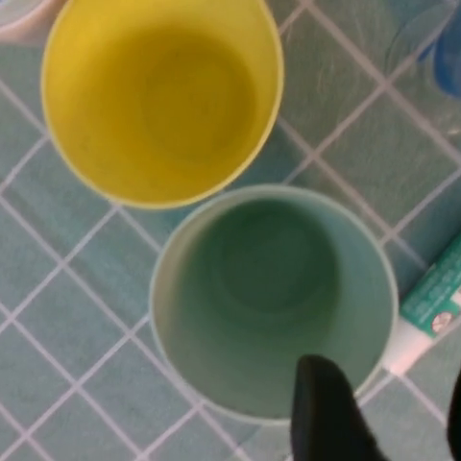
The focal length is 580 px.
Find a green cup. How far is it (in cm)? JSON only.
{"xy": [273, 276], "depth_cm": 26.9}
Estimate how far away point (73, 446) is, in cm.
29.9
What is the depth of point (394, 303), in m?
0.19
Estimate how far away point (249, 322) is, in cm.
26.7
